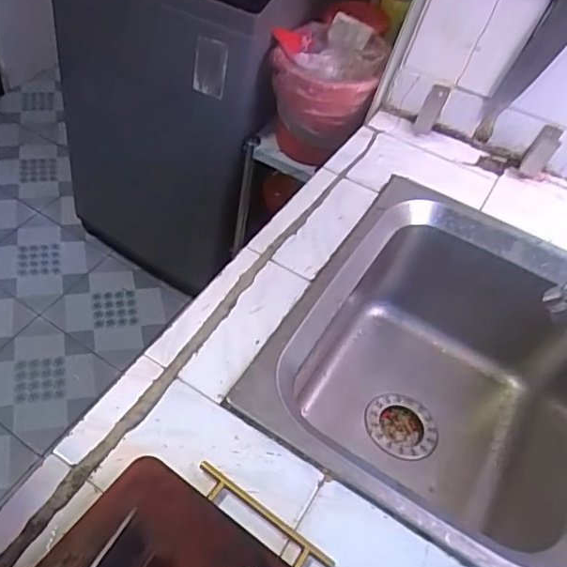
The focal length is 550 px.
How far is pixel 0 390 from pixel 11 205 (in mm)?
641

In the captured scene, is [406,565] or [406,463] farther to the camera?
[406,463]

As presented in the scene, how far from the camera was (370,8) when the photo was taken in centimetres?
117.5

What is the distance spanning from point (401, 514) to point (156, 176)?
3.513ft

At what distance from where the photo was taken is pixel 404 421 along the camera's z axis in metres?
0.88

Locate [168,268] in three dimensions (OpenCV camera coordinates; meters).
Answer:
(-0.328, -0.040, 1.497)

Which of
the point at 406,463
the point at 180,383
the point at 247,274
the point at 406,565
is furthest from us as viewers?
the point at 406,463

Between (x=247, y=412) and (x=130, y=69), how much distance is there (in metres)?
0.92

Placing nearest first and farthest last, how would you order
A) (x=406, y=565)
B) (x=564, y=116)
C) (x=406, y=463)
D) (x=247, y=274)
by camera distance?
(x=406, y=565), (x=247, y=274), (x=406, y=463), (x=564, y=116)

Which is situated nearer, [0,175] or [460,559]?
[460,559]

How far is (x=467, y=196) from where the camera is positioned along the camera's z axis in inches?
36.47

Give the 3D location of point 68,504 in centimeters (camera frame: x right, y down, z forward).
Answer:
(-20.5, 21.2, 48.3)

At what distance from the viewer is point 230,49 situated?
40.18 inches

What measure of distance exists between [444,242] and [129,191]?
89.3 centimetres

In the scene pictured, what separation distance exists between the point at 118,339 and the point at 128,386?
0.88m

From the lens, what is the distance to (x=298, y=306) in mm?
695

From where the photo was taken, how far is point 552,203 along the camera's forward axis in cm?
95.6

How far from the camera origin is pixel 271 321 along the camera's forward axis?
67.4 cm

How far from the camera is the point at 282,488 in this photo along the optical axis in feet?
1.78

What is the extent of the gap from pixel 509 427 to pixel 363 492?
42.7cm

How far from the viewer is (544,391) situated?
903 millimetres

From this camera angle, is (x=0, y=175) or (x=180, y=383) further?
(x=0, y=175)

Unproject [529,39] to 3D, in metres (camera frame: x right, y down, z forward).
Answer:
(0.329, -0.337, 0.880)
